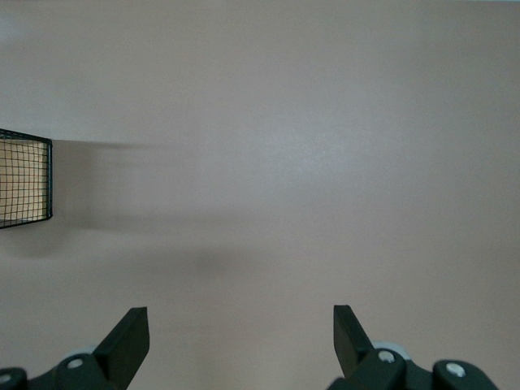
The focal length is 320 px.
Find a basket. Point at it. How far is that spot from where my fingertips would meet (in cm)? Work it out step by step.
Where the fingertips would meet: pixel (241, 310), depth ~ 16.4 cm
Basket: pixel (23, 180), depth ~ 55.8 cm
Forward = object depth - fingertip depth = 55.8 - 16.4 = 39.4 cm
Right of the fingertips ~ -41.6 cm
Down from the fingertips ~ -8.8 cm
Total distance = sqrt(forward**2 + right**2 + down**2) = sqrt(39.4**2 + (-41.6)**2 + (-8.8)**2) = 58.0 cm
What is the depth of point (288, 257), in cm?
63.4
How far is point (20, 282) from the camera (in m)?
0.631
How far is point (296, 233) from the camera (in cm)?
63.1
